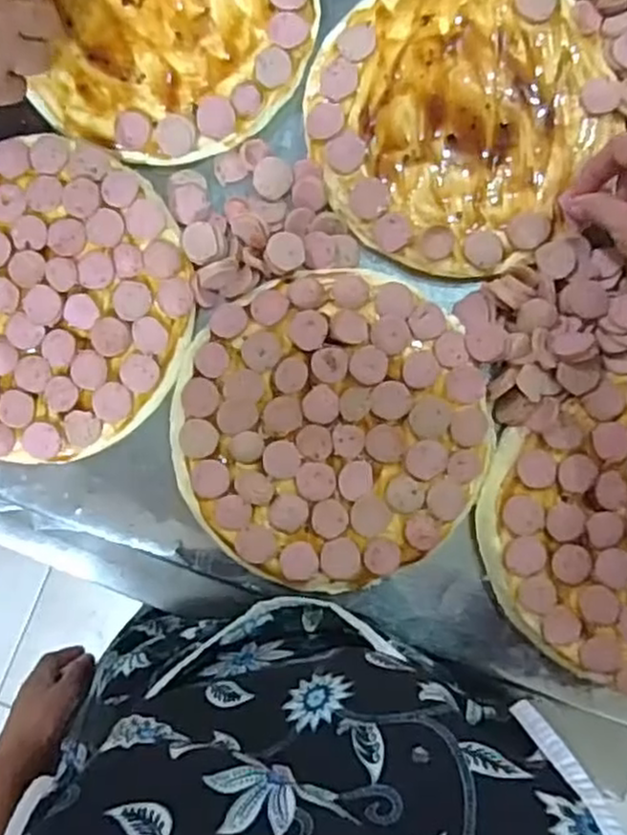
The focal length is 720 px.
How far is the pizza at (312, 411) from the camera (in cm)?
45.4
